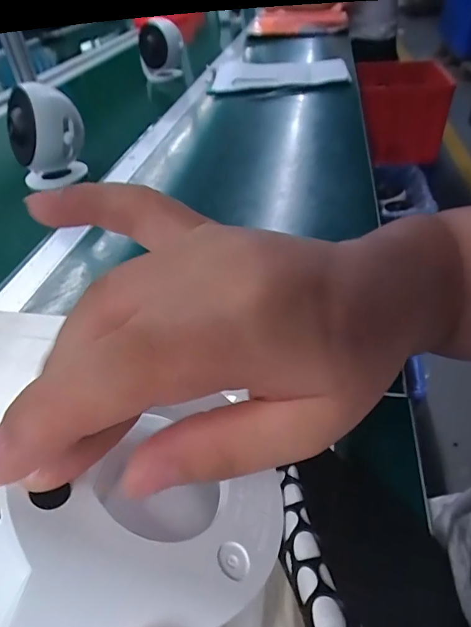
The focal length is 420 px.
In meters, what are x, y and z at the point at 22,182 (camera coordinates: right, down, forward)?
(-0.321, -0.198, 0.638)

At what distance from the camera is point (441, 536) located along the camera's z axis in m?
0.329

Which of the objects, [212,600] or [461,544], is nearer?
[212,600]

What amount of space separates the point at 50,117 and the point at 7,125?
0.073m

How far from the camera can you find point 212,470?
113 millimetres

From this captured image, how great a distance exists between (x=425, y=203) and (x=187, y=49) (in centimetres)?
132.8

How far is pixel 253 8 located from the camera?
221.1 centimetres

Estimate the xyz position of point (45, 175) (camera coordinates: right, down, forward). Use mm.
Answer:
(-285, -206, 634)

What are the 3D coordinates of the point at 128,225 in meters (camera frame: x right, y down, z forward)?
(-0.033, -0.028, 0.133)

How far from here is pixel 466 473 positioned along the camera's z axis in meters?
0.999

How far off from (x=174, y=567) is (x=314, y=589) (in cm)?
4.2

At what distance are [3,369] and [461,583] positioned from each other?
368 millimetres

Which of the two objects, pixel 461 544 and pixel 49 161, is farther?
pixel 49 161

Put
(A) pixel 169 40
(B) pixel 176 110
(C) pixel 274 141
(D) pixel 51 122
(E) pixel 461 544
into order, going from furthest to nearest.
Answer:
(B) pixel 176 110 → (A) pixel 169 40 → (C) pixel 274 141 → (D) pixel 51 122 → (E) pixel 461 544

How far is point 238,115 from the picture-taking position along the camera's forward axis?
2.594 ft

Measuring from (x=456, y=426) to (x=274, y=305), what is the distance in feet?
3.724

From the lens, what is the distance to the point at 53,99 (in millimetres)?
567

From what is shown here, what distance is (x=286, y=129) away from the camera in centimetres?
71.8

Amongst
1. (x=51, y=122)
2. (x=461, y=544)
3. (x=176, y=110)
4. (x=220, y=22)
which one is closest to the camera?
(x=461, y=544)

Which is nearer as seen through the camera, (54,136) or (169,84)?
(54,136)

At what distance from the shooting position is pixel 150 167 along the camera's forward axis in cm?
65.7

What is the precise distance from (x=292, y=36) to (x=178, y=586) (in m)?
1.966

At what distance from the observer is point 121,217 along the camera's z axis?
131 mm
